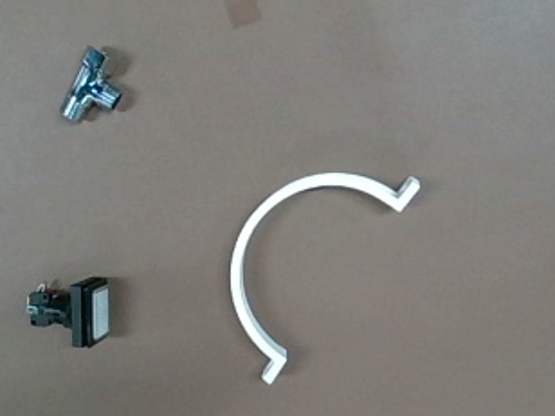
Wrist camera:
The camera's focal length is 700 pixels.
pixel (62, 341) distance from viewpoint = 58.0 cm.
depth at pixel (512, 206) = 54.9 cm.
pixel (341, 148) distance from viewpoint = 55.0 cm.
Distance (pixel (388, 326), pixel (536, 81)) = 22.6 cm.
sensor-to-pixel (536, 81) distance = 53.7 cm.
pixel (388, 326) camera depth = 56.6 cm.
